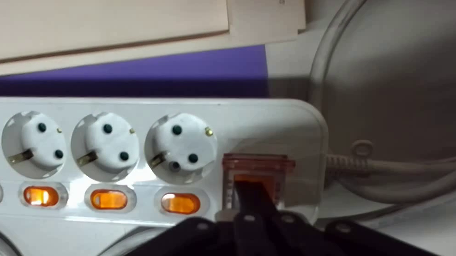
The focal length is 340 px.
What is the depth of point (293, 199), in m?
0.179
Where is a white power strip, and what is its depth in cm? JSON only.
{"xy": [243, 126], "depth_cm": 17.3}
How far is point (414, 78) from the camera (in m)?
0.195
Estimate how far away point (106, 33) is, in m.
0.205
